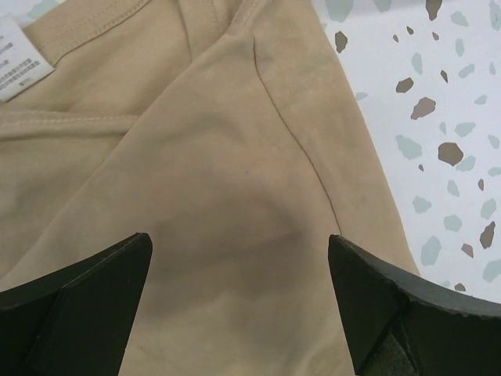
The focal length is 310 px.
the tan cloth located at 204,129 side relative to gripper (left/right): left
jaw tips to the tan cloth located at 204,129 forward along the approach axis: 5.4 centimetres
